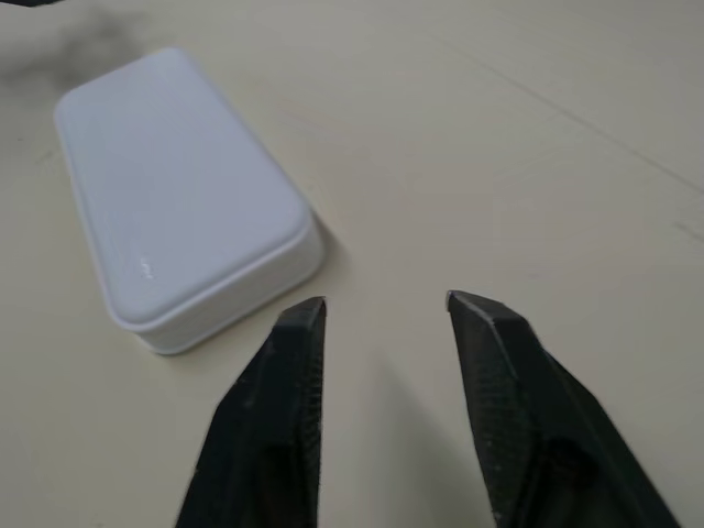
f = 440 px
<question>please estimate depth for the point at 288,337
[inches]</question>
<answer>2.9 in</answer>
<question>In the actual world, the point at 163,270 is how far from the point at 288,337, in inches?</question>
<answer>4.5 in</answer>
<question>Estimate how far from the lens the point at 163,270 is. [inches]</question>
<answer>6.6 in</answer>
